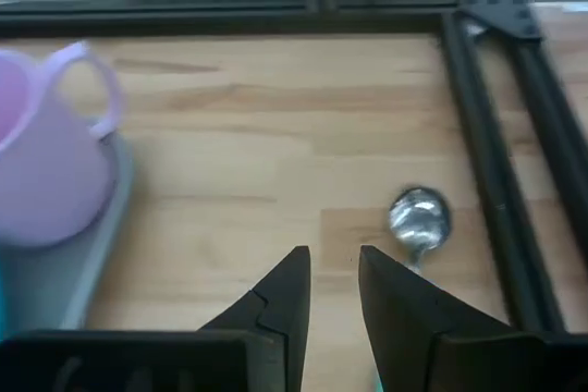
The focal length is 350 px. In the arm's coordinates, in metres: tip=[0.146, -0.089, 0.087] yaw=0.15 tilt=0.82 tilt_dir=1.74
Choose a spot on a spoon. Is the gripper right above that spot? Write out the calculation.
Spoon: pixel (419, 218)
Spot straight below the gripper: (321, 313)
Gap right in the picture ≈ 0.064 m
Gap up in the picture ≈ 0.058 m
Picture right, in the arm's axes = (cos(yaw), sin(yaw)) = (cos(0.15), sin(0.15)) = (0.989, 0.149)
Picture up, in the arm's axes = (-sin(yaw), cos(yaw)) = (-0.149, 0.989)
Move = gap right * picture right + gap up * picture up = 0.064 * (0.989, 0.149) + 0.058 * (-0.149, 0.989) = (0.055, 0.067) m
Goal = tip + move = (0.146, -0.089) + (0.055, 0.067) = (0.201, -0.022) m
Distance to move = sqrt(0.055^2 + 0.067^2) = 0.087 m
Lined up (within 0.02 m)? 0.087 >= 0.02, so no
